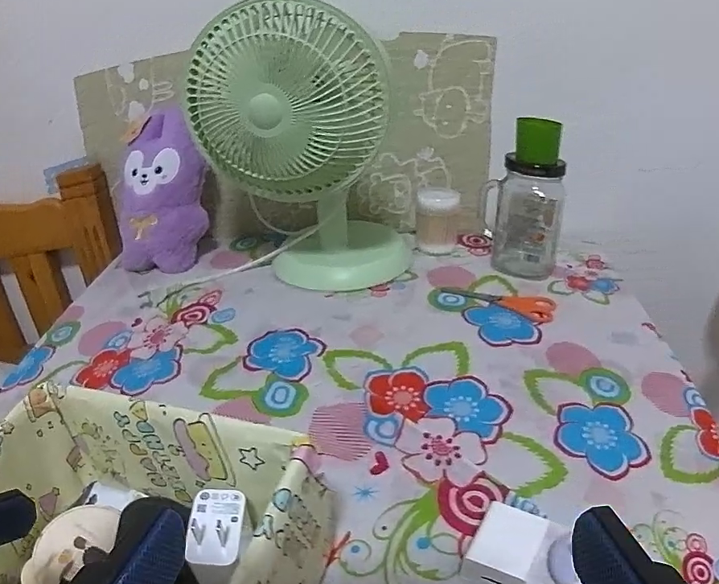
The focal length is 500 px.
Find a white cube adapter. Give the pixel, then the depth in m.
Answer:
(507, 550), 0.239 m

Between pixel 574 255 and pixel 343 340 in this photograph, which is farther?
pixel 574 255

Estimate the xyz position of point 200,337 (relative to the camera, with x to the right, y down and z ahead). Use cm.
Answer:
(-16.3, 4.3, 48.9)

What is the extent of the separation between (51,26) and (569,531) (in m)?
0.884

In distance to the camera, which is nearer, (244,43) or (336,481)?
(336,481)

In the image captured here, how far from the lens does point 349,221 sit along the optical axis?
686 millimetres

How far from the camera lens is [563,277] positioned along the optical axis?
1.879 ft

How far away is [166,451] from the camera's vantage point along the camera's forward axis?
26.0cm

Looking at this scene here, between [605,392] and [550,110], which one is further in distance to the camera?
[550,110]

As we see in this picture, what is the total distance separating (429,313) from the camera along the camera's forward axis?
1.670 ft

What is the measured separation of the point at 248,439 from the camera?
0.235 metres

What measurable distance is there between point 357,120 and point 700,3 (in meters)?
0.543

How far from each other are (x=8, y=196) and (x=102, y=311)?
0.388 meters

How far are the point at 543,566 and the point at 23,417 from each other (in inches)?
13.27

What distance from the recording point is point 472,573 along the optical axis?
24.3 centimetres

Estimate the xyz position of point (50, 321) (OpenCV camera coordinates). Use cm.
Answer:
(-56.2, 3.2, 77.5)

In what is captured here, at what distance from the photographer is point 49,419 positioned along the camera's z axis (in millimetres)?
270

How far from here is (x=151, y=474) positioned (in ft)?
0.887
